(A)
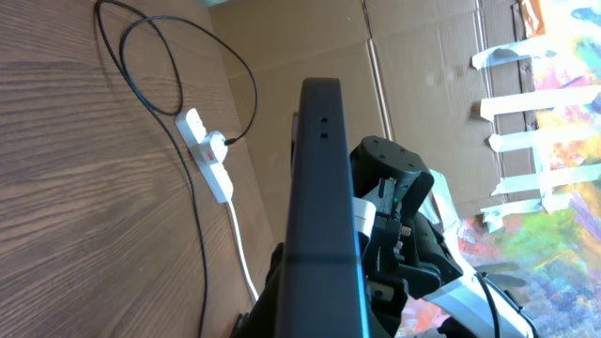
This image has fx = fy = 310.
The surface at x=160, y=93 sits 52.6 cm from the camera.
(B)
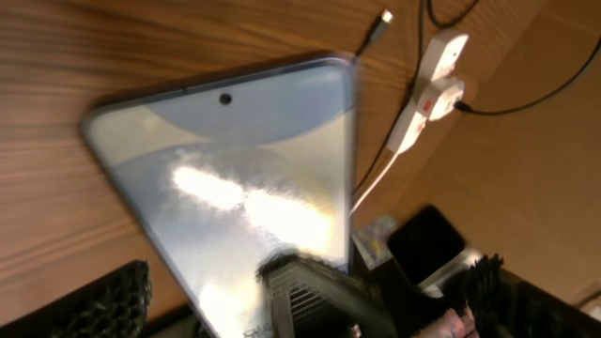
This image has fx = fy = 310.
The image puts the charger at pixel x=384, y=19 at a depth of 29.2 cm.
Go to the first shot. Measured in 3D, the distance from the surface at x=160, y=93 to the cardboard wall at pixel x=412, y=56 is 69.3 cm.
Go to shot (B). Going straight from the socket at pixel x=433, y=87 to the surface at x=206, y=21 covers 32.6 cm.
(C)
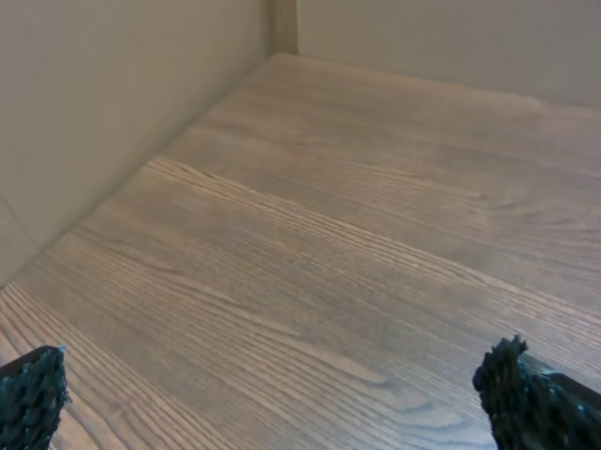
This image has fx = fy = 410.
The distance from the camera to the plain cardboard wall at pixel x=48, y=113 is 47.4 cm.
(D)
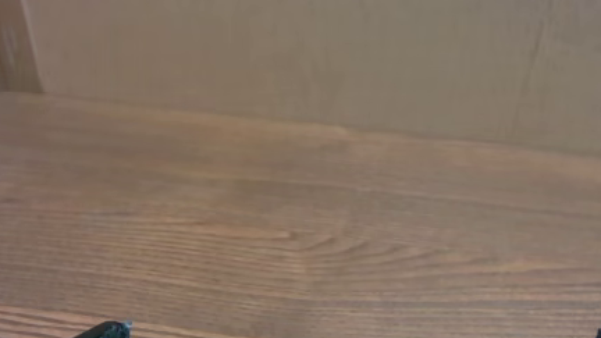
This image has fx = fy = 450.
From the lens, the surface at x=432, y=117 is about 60.2 cm away.
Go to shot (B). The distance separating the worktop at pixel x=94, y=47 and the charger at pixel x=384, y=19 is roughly 24.5 cm.
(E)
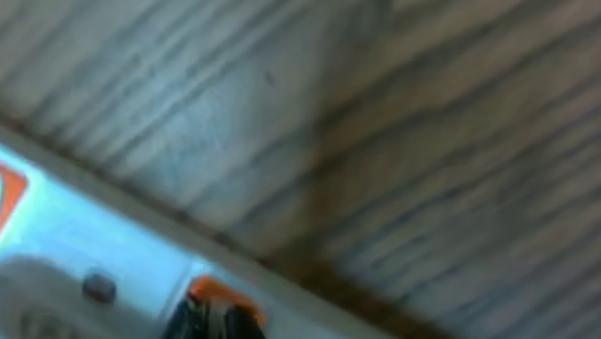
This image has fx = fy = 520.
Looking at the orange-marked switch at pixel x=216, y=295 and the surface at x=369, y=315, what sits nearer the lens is the orange-marked switch at pixel x=216, y=295.
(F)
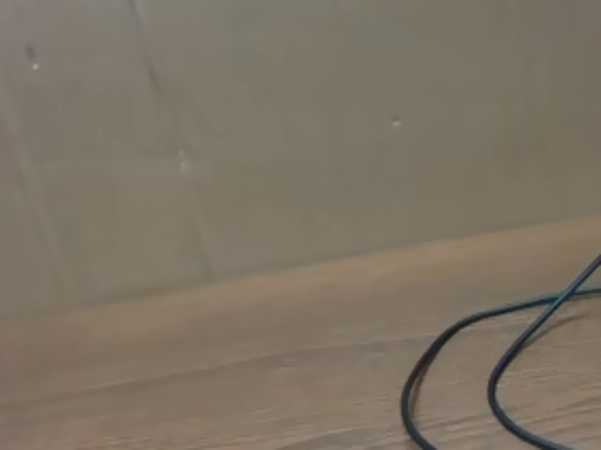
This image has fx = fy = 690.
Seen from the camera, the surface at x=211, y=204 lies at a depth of 64.4 cm.
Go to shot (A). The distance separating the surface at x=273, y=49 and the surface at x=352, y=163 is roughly 74.3 cm.
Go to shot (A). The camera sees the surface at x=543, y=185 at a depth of 93.2 cm.
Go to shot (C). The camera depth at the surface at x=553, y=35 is 62.0 cm.
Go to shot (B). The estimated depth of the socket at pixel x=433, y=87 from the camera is 40.9 cm.
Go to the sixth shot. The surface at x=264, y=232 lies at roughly 64.8 cm from the camera.
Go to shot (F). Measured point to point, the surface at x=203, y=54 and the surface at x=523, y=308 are 33.7 cm apart.
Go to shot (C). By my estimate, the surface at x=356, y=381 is 39.2 cm from the camera.
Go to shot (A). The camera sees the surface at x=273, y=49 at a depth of 91.1 cm.
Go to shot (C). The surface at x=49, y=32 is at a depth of 44.5 cm.
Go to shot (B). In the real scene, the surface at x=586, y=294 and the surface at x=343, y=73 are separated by 75.9 cm, point to point.
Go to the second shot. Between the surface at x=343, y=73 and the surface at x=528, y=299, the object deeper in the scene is the surface at x=343, y=73.
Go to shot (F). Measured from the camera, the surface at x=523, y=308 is 48.4 cm away.
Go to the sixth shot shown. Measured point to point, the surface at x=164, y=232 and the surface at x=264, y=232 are 9.4 cm apart.
